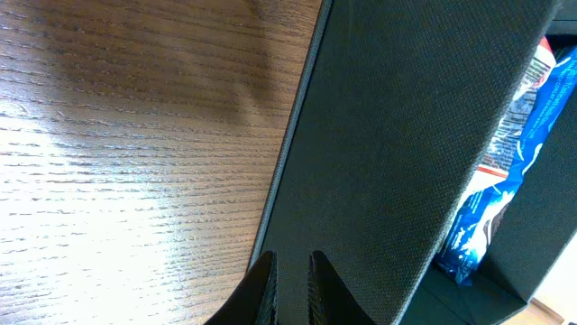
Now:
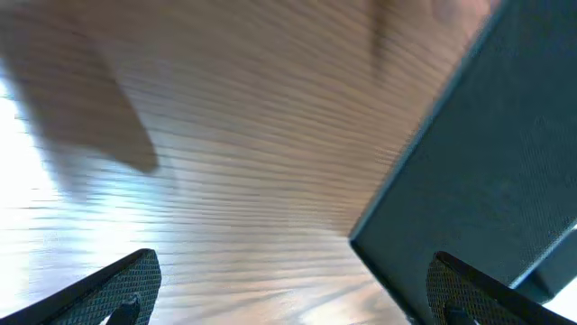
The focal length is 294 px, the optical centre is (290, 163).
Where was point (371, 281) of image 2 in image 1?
hidden
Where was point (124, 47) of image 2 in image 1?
out of view
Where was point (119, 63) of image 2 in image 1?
out of view
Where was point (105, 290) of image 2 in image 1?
on the gripper
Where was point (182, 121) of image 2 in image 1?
out of view
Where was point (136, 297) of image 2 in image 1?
on the gripper
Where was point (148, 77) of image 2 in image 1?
out of view
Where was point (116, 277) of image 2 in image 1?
on the gripper
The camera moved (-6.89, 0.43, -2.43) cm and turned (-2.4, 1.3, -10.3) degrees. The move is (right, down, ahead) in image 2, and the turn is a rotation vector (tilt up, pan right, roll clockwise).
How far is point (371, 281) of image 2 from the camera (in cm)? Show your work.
In image 1: hidden, so can't triangulate
Depth by eye ≈ 25.7 cm
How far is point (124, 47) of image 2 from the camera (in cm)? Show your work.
In image 1: out of view, so can't triangulate
Depth by eye ≈ 8.6 cm
